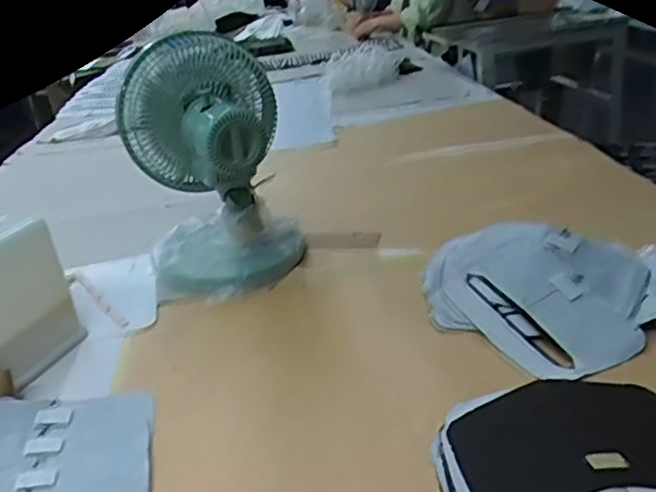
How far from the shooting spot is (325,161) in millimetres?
1463

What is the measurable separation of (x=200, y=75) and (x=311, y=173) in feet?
2.178

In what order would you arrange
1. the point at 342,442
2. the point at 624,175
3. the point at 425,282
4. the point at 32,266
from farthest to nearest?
1. the point at 624,175
2. the point at 425,282
3. the point at 32,266
4. the point at 342,442

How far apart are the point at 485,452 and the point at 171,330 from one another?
1.349 ft

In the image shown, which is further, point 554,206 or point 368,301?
point 554,206

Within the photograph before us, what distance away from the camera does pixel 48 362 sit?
28.95 inches

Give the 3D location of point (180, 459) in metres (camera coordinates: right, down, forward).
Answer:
(-0.137, 0.198, 0.603)

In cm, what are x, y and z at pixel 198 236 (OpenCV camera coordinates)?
(-18.3, -1.4, 92.0)

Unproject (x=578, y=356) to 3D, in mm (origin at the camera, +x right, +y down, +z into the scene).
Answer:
(248, 110, 643)

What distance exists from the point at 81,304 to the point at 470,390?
1.717ft

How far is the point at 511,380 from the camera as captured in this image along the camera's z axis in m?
0.641

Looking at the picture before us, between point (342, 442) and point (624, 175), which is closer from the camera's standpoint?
point (342, 442)

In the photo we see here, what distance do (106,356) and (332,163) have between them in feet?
2.686

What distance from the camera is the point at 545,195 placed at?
104.5 centimetres

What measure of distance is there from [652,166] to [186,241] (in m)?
1.319

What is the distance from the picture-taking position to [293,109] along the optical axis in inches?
74.55

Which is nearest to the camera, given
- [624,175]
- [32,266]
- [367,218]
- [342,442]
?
[342,442]

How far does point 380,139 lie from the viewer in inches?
54.00

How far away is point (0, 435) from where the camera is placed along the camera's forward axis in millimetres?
618

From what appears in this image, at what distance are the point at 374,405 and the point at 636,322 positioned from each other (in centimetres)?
28.8

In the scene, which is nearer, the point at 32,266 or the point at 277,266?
the point at 32,266

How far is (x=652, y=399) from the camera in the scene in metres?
0.570

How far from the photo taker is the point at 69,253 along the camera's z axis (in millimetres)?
1264
